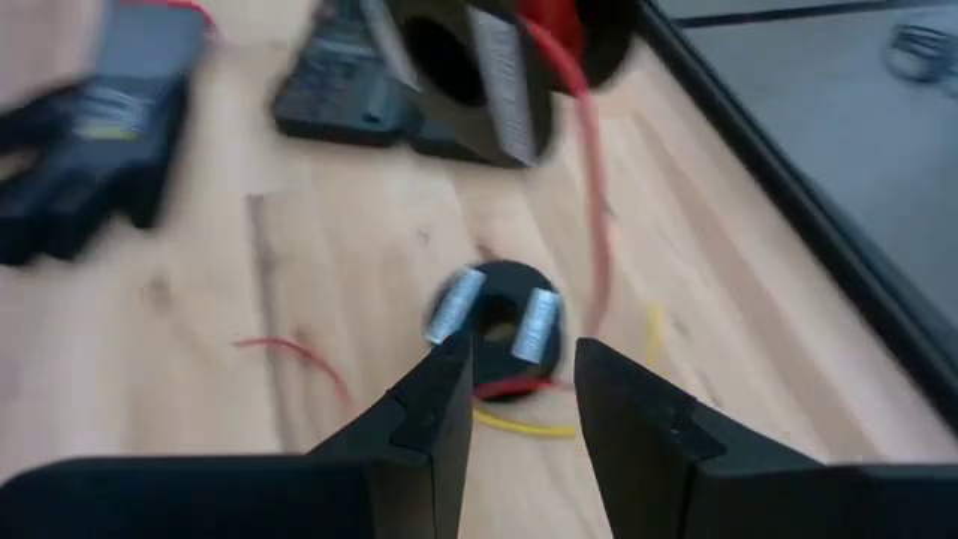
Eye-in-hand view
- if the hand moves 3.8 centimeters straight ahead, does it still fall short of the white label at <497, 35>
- no
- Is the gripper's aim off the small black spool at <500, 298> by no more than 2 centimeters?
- no
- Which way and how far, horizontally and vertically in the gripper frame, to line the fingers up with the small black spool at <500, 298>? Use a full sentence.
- It's 0.001 meters to the left and 0.044 meters down in the gripper's frame.
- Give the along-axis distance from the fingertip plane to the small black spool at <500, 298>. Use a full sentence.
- The small black spool at <500, 298> lies ahead of the gripper tips, along the gripper axis, by 0.131 meters.
